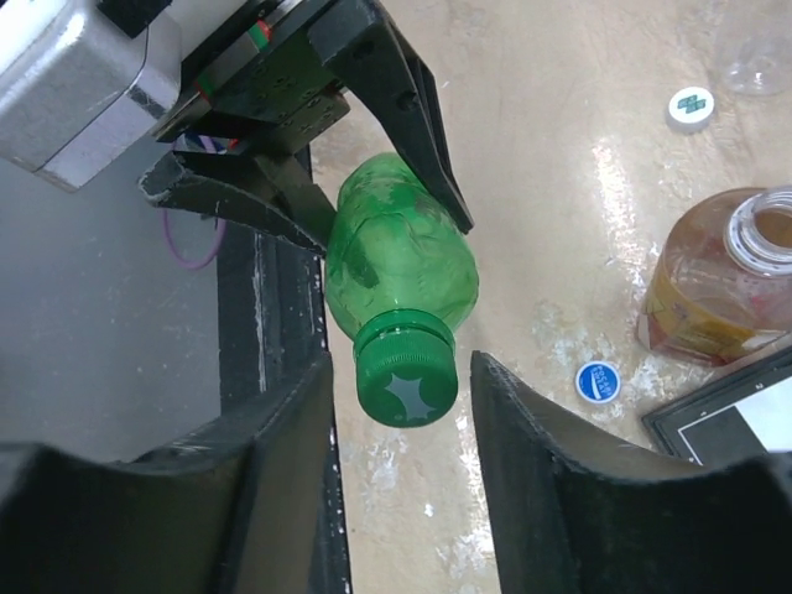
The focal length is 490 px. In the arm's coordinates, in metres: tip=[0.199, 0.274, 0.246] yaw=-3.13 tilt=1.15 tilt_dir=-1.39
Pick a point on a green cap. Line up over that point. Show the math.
Green cap: pixel (408, 384)
Where the gripper would land: (401, 362)
Gap right in the picture ≈ 0.006 m
Gap up in the picture ≈ -0.008 m
Picture right, in the arm's axes = (cos(yaw), sin(yaw)) = (cos(-3.13), sin(-3.13)) = (-1.000, -0.012)
Picture up, in the arm's axes = (-sin(yaw), cos(yaw)) = (0.012, -1.000)
Move = gap right × picture right + gap up × picture up = 0.006 × (-1.000, -0.012) + (-0.008) × (0.012, -1.000) = (-0.006, 0.008) m
Target = tip + move = (0.199, 0.274) + (-0.006, 0.008) = (0.193, 0.282) m
Length of the move = √((-0.006)² + 0.008²) = 0.010 m
Lined up to begin with (within 0.02 m)? 0.010 < 0.02, so yes
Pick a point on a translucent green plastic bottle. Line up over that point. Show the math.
Translucent green plastic bottle: pixel (402, 277)
Where the gripper would land: (401, 362)
Gap right in the picture ≈ -0.003 m
Gap up in the picture ≈ 0.029 m
Picture right, in the arm's axes = (cos(yaw), sin(yaw)) = (cos(-3.13), sin(-3.13)) = (-1.000, -0.012)
Picture up, in the arm's axes = (-sin(yaw), cos(yaw)) = (0.012, -1.000)
Move = gap right × picture right + gap up × picture up = -0.003 × (-1.000, -0.012) + 0.029 × (0.012, -1.000) = (0.003, -0.029) m
Target = tip + move = (0.199, 0.274) + (0.003, -0.029) = (0.202, 0.245) m
Length of the move = √(0.003² + (-0.029)²) = 0.029 m
Lined up to begin with (within 0.02 m)? 0.029 ≥ 0.02, so no
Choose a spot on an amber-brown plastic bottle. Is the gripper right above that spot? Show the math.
Amber-brown plastic bottle: pixel (719, 296)
Where the gripper would land: (401, 362)
Gap right in the picture ≈ 0.106 m
Gap up in the picture ≈ 0.032 m
Picture right, in the arm's axes = (cos(yaw), sin(yaw)) = (cos(-3.13), sin(-3.13)) = (-1.000, -0.012)
Picture up, in the arm's axes = (-sin(yaw), cos(yaw)) = (0.012, -1.000)
Move = gap right × picture right + gap up × picture up = 0.106 × (-1.000, -0.012) + 0.032 × (0.012, -1.000) = (-0.106, -0.033) m
Target = tip + move = (0.199, 0.274) + (-0.106, -0.033) = (0.093, 0.241) m
Length of the move = √((-0.106)² + (-0.033)²) = 0.111 m
Lined up (within 0.02 m)? 0.111 ≥ 0.02, so no
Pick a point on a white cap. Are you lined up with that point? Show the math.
White cap: pixel (691, 105)
Where the gripper would land: (401, 362)
Gap right in the picture ≈ 0.139 m
Gap up in the picture ≈ 0.203 m
Picture right, in the arm's axes = (cos(yaw), sin(yaw)) = (cos(-3.13), sin(-3.13)) = (-1.000, -0.012)
Picture up, in the arm's axes = (-sin(yaw), cos(yaw)) = (0.012, -1.000)
Move = gap right × picture right + gap up × picture up = 0.139 × (-1.000, -0.012) + 0.203 × (0.012, -1.000) = (-0.137, -0.205) m
Target = tip + move = (0.199, 0.274) + (-0.137, -0.205) = (0.062, 0.069) m
Length of the move = √((-0.137)² + (-0.205)²) = 0.247 m
Lined up (within 0.02 m)? 0.247 ≥ 0.02, so no
